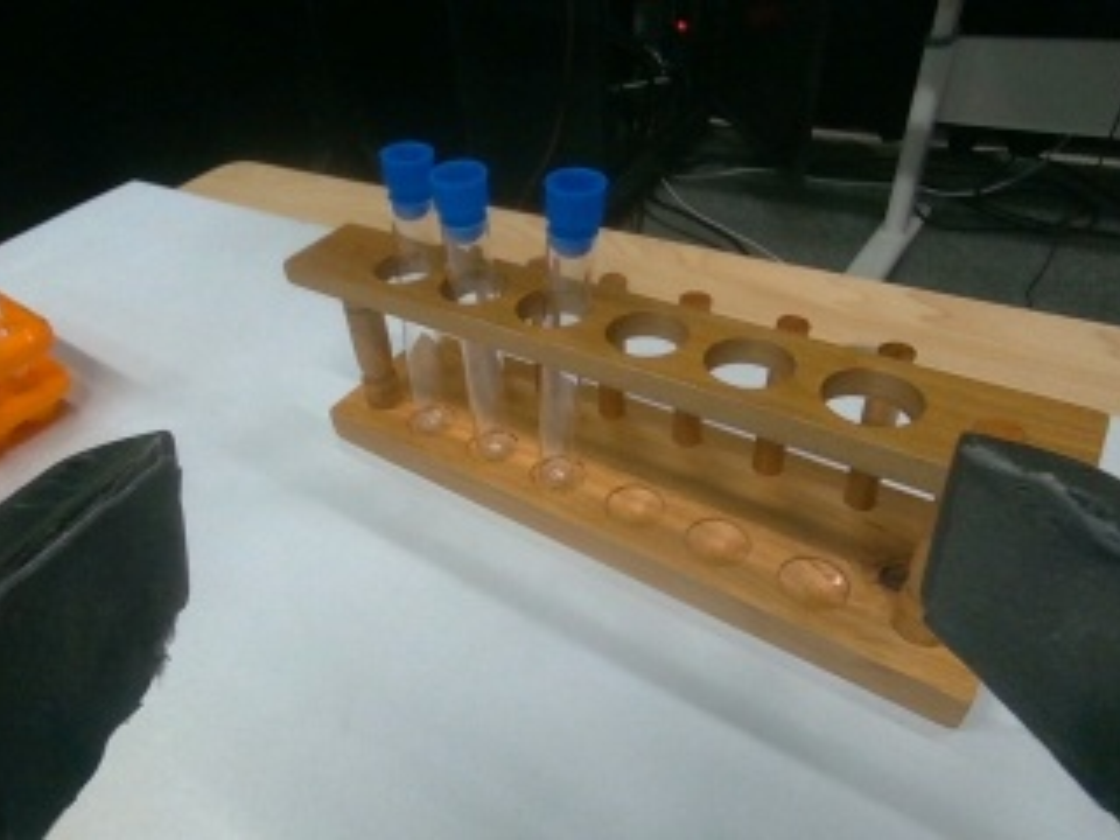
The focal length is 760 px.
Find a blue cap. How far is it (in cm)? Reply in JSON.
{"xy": [575, 183], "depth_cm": 20.4}
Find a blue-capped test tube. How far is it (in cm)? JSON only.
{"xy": [456, 180], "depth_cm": 21.6}
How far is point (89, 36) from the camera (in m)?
1.130
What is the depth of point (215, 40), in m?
1.370
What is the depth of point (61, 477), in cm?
7.3
